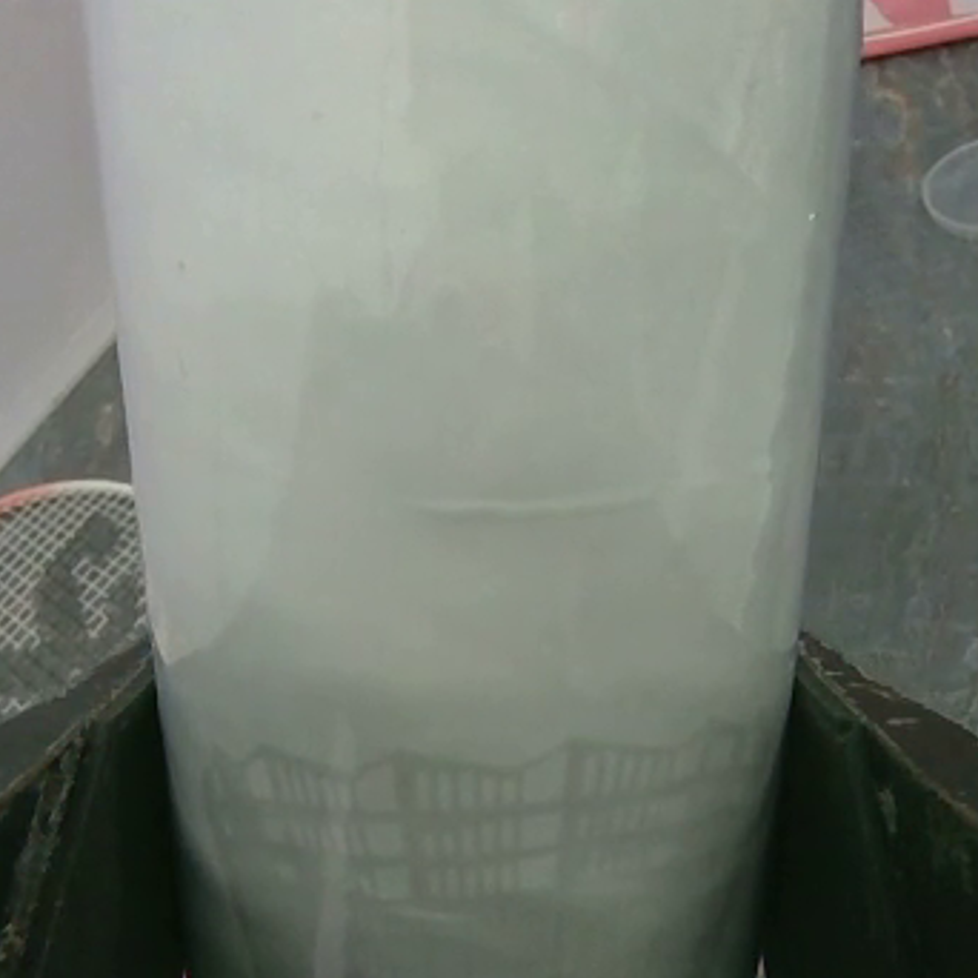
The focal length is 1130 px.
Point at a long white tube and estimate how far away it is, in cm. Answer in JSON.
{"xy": [473, 81], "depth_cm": 7.5}
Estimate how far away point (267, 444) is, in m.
0.084
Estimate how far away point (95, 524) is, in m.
0.586
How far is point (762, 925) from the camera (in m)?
0.115
